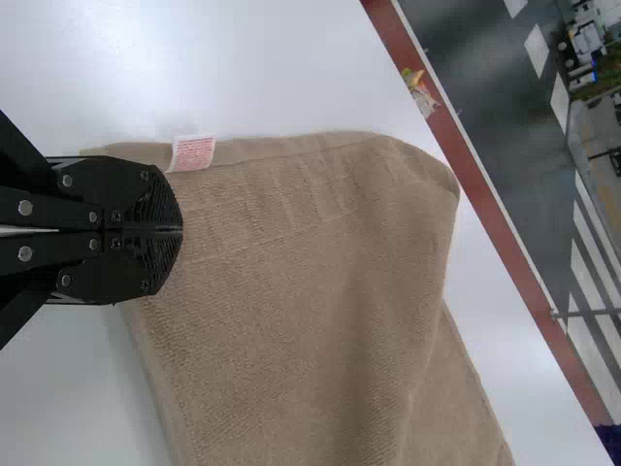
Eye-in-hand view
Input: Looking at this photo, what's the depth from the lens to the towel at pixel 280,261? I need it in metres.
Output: The camera is 0.26 metres from the towel at pixel 280,261.
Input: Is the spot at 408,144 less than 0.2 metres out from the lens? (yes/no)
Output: no
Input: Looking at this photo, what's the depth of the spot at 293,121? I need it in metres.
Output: The spot at 293,121 sits about 0.31 metres away.
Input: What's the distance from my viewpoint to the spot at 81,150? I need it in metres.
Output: Approximately 0.19 metres.
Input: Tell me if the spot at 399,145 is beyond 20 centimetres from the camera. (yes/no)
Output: yes
